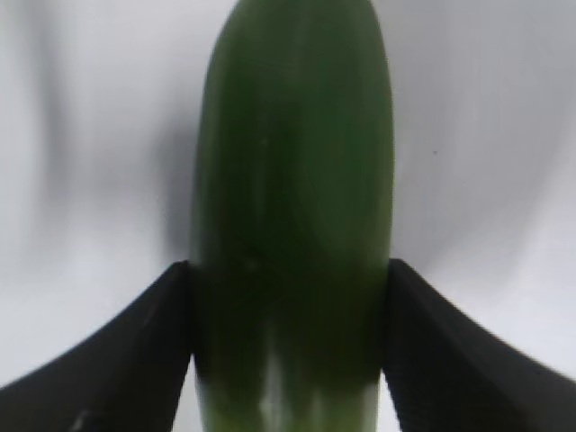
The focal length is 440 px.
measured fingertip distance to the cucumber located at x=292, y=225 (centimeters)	3.8
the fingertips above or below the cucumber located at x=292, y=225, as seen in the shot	below
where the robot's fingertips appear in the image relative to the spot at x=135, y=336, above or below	above
